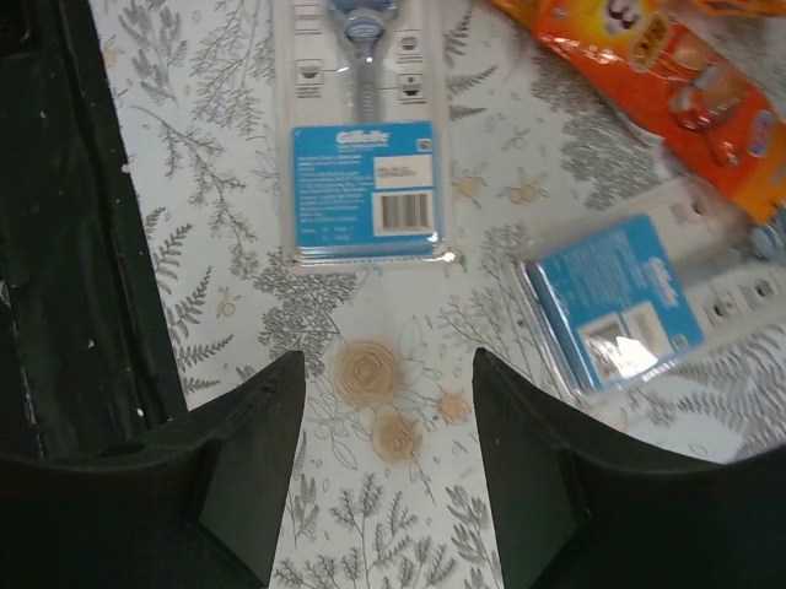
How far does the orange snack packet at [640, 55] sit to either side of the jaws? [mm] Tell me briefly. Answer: Roughly 135 mm right.
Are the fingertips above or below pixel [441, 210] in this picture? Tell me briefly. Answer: The fingertips appear below pixel [441, 210] in the picture.
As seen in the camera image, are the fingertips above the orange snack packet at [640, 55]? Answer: No.
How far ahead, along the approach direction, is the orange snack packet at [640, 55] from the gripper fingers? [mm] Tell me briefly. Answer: Looks like 188 mm.
